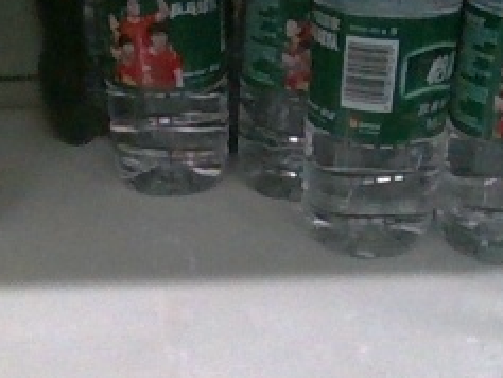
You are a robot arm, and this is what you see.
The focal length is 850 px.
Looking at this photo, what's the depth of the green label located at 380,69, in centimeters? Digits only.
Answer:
35.4
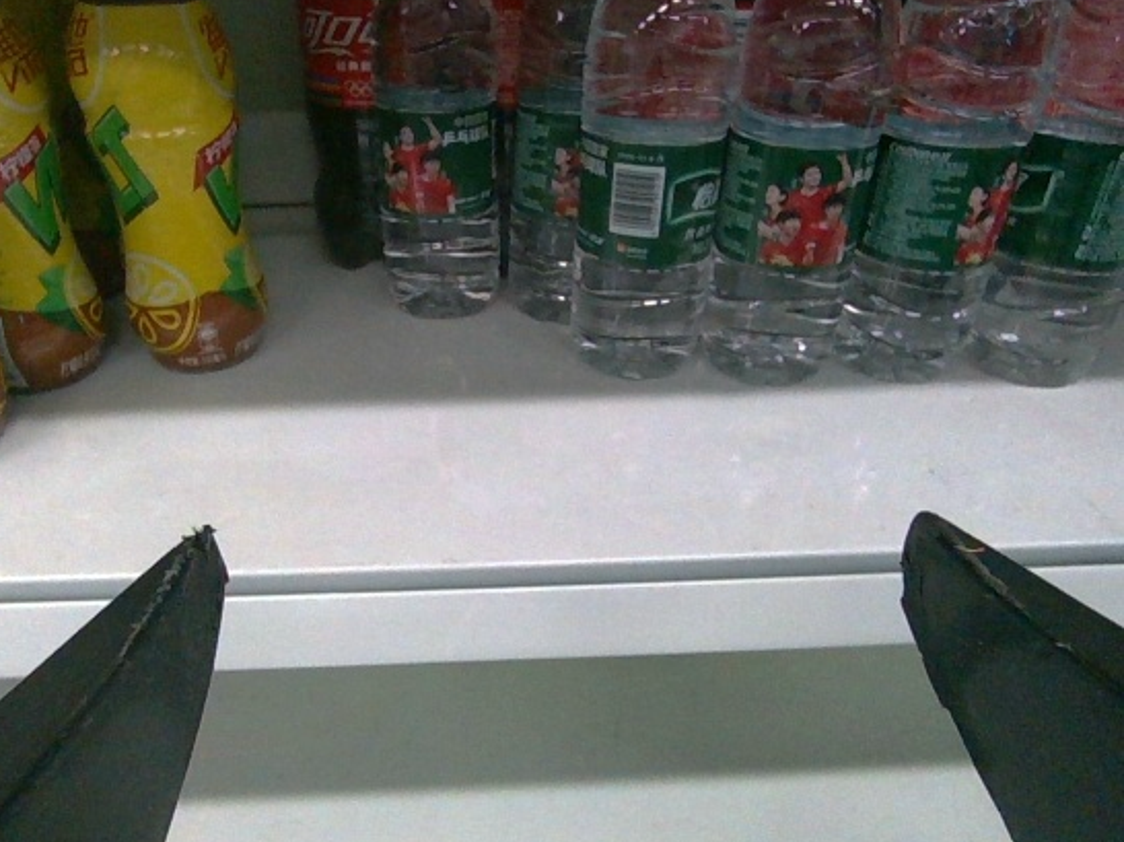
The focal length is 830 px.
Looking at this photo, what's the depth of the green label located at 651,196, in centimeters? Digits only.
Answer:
35.1
